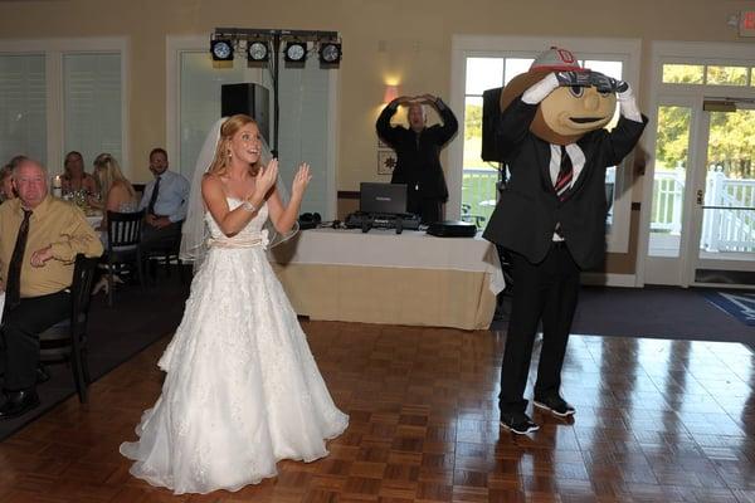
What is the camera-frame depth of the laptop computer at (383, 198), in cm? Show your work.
Edge pixels: (359, 198), (407, 198)
Actual size across the line of sight: about 37.4 cm
Apparent size = 407 - 359 = 48 px
Focal length: about 750 px
Depth = focal length * actual size / apparent size = 750 * 37.4 / 48 = 584.4 cm
